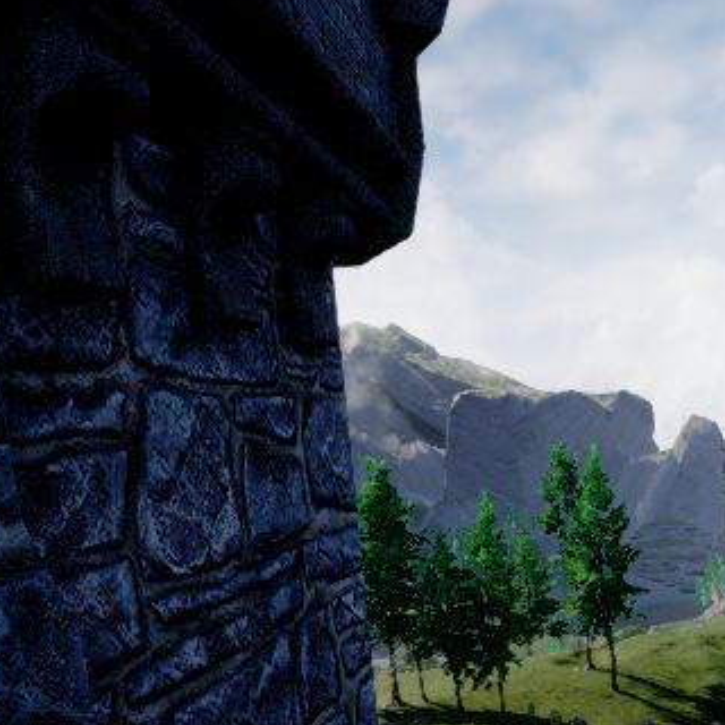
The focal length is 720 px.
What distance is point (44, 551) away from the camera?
7.54 feet

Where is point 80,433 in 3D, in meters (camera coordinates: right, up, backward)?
(-0.96, -0.26, -2.54)

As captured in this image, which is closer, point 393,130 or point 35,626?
point 35,626

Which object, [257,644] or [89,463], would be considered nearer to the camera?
[89,463]

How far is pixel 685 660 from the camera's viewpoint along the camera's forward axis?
133ft

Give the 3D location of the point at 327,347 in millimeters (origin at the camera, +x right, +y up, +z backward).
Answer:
(-207, 62, -4488)

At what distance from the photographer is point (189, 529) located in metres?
3.04

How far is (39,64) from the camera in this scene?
2357mm

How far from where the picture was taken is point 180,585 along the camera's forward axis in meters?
2.92

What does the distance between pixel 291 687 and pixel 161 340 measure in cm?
194

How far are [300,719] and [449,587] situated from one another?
33.3 metres

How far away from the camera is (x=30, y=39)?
237cm

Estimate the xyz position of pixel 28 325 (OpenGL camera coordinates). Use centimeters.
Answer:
(-106, 10, -240)

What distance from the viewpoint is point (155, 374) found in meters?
2.99

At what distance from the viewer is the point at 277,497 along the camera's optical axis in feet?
12.6

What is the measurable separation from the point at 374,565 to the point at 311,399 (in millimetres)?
36091

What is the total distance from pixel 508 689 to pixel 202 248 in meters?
42.0

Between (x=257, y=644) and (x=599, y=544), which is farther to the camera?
(x=599, y=544)

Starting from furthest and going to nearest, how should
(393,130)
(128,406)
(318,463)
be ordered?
(393,130) → (318,463) → (128,406)

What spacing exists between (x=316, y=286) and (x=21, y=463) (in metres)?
2.38

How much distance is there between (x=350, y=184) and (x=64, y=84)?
2.16 metres

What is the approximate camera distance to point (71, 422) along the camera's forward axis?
8.22 ft

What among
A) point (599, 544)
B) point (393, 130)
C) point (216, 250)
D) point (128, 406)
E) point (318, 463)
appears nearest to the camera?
point (128, 406)
